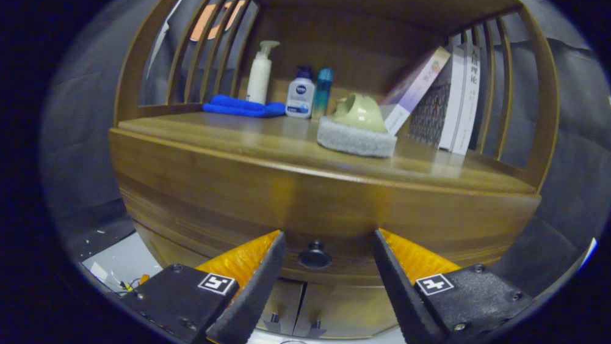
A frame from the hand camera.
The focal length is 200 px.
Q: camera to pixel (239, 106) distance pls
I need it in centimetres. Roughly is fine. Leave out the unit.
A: 33
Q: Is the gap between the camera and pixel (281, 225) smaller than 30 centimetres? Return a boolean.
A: true
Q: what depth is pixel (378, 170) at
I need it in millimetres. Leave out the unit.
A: 126
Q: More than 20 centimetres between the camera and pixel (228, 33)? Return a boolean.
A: true
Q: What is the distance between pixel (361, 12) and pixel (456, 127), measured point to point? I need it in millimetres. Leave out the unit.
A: 413
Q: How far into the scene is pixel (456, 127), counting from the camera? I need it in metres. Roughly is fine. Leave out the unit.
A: 0.27
